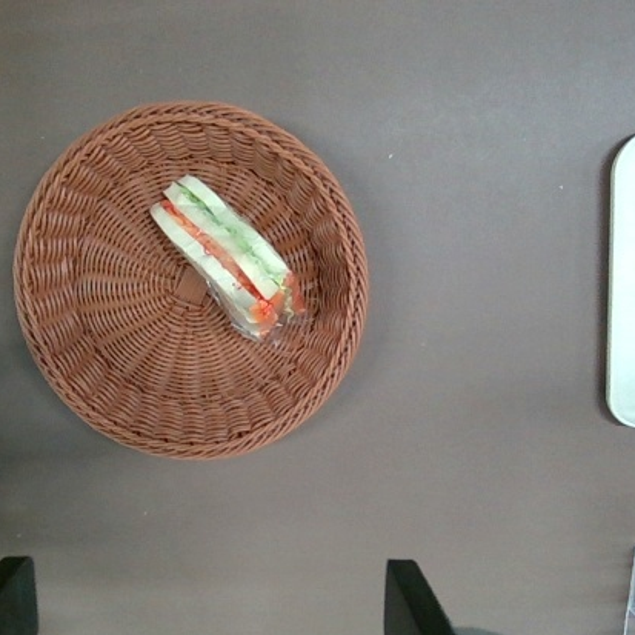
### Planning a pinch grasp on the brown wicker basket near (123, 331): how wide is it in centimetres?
28.9 centimeters

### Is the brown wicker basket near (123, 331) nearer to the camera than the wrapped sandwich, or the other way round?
the wrapped sandwich

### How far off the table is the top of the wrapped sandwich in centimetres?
11.8 centimeters

